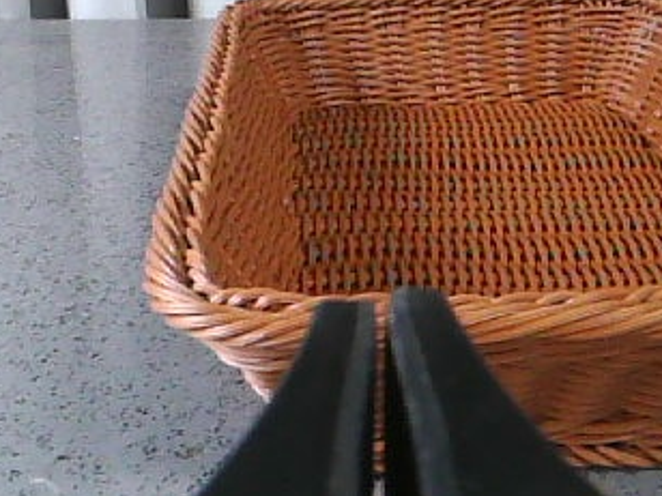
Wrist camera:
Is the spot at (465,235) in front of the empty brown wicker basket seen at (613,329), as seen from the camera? no
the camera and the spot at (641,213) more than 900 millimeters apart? no
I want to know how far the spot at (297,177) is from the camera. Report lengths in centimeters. I'd say 48 centimeters.
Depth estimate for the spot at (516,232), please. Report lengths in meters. Maybe 0.43 meters.
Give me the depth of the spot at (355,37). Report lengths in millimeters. Roughly 547 millimeters.
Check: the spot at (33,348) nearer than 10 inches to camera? no
